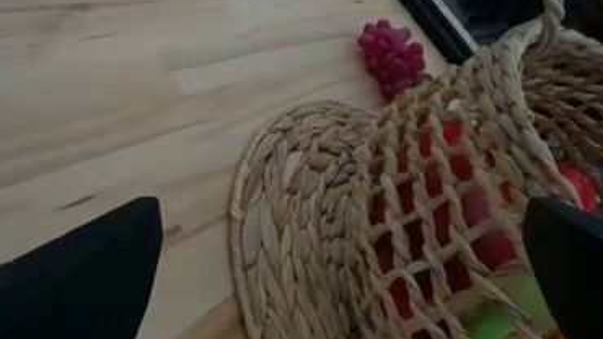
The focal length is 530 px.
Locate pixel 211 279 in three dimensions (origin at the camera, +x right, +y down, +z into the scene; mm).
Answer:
(-53, 65, 318)

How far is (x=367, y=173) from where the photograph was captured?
335mm

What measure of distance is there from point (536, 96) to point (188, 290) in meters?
0.289

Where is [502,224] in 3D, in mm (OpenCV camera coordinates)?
(90, 24, 236)

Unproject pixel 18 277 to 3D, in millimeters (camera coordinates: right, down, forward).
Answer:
(-37, 14, 71)

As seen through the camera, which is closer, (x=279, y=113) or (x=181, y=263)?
(x=181, y=263)

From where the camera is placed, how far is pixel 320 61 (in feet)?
1.796

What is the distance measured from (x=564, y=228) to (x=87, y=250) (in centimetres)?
8.0

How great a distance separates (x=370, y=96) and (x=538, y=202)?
0.484 metres

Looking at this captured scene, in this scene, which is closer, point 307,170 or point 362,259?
point 362,259

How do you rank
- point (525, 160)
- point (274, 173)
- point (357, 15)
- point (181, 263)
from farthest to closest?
point (357, 15) → point (274, 173) → point (181, 263) → point (525, 160)

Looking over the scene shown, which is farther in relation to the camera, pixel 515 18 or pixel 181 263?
pixel 515 18

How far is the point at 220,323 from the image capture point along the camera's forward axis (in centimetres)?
30.8

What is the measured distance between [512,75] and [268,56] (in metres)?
0.274

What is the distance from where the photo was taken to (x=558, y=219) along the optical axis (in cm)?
9.6

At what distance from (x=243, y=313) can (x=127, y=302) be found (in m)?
0.232

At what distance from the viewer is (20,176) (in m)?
0.273

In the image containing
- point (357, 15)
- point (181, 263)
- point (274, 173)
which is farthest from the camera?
point (357, 15)

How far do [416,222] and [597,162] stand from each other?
0.755 ft

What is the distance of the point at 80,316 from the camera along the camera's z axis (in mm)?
77

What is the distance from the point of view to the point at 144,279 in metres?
0.099

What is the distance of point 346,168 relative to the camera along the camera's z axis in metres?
0.448

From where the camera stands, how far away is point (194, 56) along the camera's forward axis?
417 millimetres
